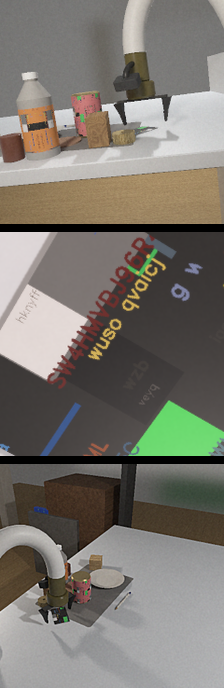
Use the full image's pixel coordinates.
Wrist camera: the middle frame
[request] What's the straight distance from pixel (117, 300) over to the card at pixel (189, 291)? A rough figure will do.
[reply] roughly 13 mm
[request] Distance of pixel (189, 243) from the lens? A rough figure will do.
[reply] roughly 110 mm
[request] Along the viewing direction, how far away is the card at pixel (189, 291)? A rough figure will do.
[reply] roughly 114 mm
